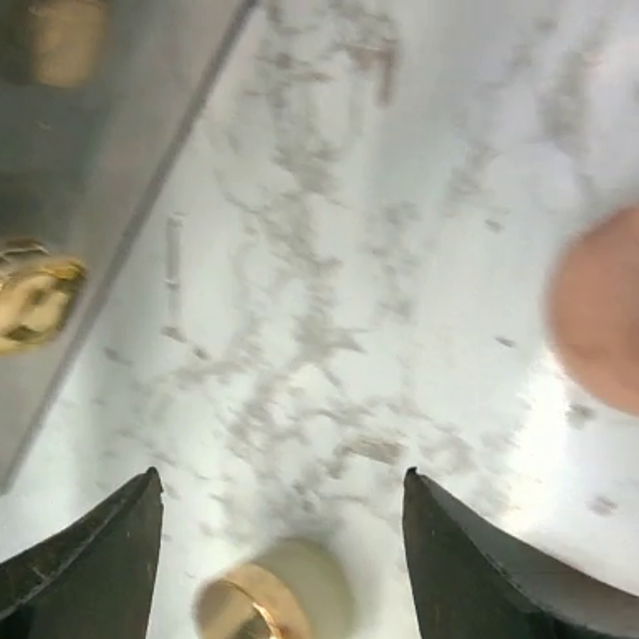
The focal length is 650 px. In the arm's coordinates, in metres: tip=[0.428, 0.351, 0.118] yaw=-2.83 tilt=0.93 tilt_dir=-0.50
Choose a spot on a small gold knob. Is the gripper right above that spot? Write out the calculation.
Small gold knob: pixel (20, 298)
Spot straight below the gripper: (484, 404)
Error right in the image ≈ -0.065 m
Error up in the image ≈ 0.042 m
Image right, in the arm's axes = (cos(yaw), sin(yaw)) = (cos(-2.83), sin(-2.83)) = (-0.952, -0.307)
Image up, in the arm's axes = (-sin(yaw), cos(yaw)) = (0.307, -0.952)
Move = error right · image right + error up · image up = -0.065 · (-0.952, -0.307) + 0.042 · (0.307, -0.952) = (0.075, -0.020) m
New position = tip + move = (0.428, 0.351) + (0.075, -0.020) = (0.503, 0.331) m
Distance to move = √(0.075² + (-0.020)²) = 0.078 m
Lined up (within 0.02 m)? 0.078 ≥ 0.02, so no
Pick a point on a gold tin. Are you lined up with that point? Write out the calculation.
Gold tin: pixel (269, 621)
Spot straight below the gripper: (484, 404)
Error right in the image ≈ -0.064 m
Error up in the image ≈ -0.092 m
Image right, in the arm's axes = (cos(yaw), sin(yaw)) = (cos(-2.83), sin(-2.83)) = (-0.952, -0.307)
Image up, in the arm's axes = (-sin(yaw), cos(yaw)) = (0.307, -0.952)
Move = error right · image right + error up · image up = -0.064 · (-0.952, -0.307) + (-0.092) · (0.307, -0.952) = (0.033, 0.107) m
New position = tip + move = (0.428, 0.351) + (0.033, 0.107) = (0.461, 0.458) m
Distance to move = √(0.033² + 0.107²) = 0.112 m
Lined up (within 0.02 m)? 0.112 ≥ 0.02, so no
